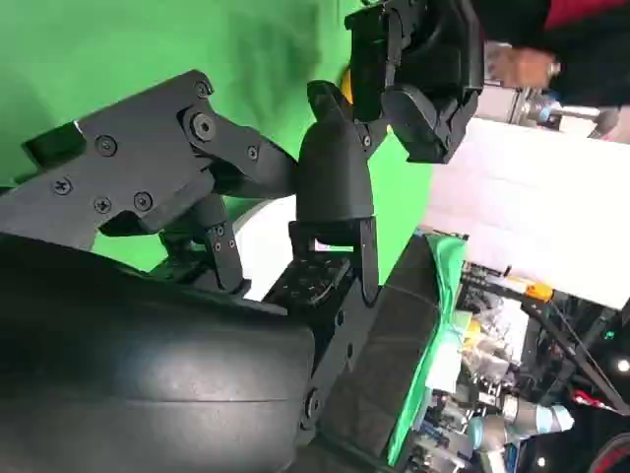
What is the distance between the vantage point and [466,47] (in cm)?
20.9
